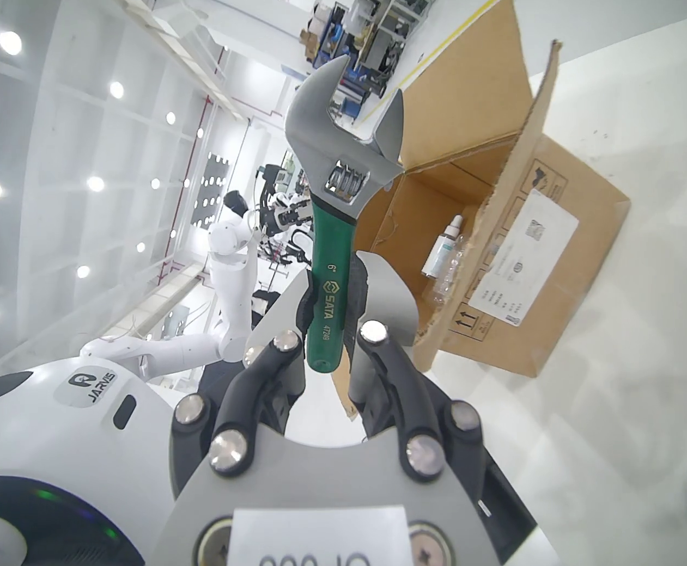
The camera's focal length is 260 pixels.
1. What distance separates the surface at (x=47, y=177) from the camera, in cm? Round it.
Somewhere near 278 cm.
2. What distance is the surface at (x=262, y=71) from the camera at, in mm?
5604 mm, roughly.
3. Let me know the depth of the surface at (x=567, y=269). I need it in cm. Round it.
Approximately 28 cm.
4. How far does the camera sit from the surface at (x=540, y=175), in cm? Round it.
That's 24 cm.
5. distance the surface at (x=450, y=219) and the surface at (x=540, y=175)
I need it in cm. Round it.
Somewhere around 31 cm.
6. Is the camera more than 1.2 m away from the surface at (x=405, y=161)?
No.
